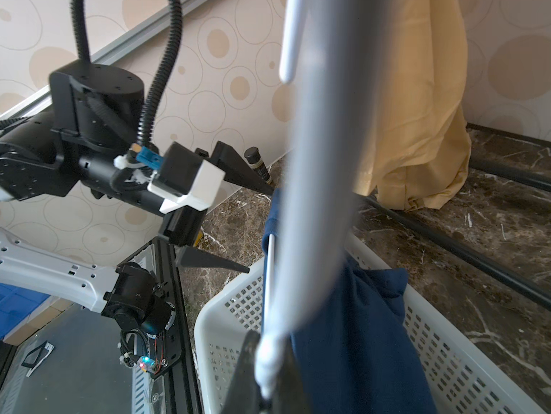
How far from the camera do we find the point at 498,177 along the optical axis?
0.429 m

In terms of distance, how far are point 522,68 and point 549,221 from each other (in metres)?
0.257

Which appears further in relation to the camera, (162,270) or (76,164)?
(162,270)

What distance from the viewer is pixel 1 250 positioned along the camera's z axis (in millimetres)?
339

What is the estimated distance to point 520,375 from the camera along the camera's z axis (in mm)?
276

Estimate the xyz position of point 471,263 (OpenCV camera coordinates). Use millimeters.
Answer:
(265, 71, 339)

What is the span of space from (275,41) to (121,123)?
0.592m

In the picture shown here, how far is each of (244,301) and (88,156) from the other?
0.279 metres

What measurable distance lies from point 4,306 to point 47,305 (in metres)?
0.100

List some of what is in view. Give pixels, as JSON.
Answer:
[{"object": "white hanger", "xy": [318, 176]}]

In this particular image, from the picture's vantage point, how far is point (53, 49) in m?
0.470

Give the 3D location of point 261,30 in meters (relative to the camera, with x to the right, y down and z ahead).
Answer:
(-0.039, -0.433, 0.630)

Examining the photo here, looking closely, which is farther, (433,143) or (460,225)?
(460,225)

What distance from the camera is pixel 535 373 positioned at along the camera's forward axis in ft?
0.892

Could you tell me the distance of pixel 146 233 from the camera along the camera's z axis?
2.426ft

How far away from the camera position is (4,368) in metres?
0.647

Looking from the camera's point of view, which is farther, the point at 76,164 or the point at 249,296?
the point at 249,296

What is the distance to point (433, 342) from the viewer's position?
0.259 meters
